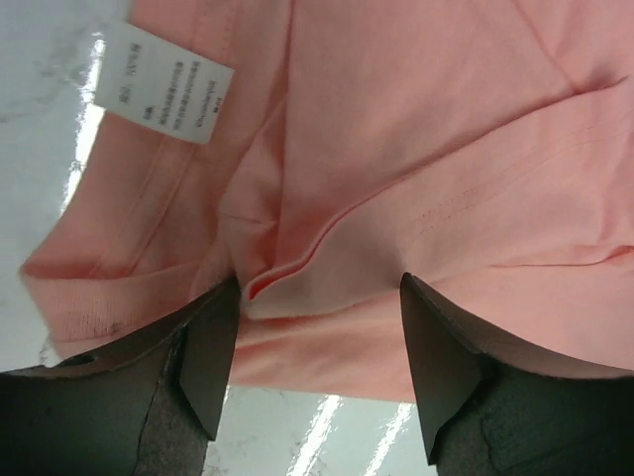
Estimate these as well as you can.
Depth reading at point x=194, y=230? 5.6 inches
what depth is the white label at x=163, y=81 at 4.8 inches
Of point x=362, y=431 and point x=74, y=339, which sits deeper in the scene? Point x=362, y=431
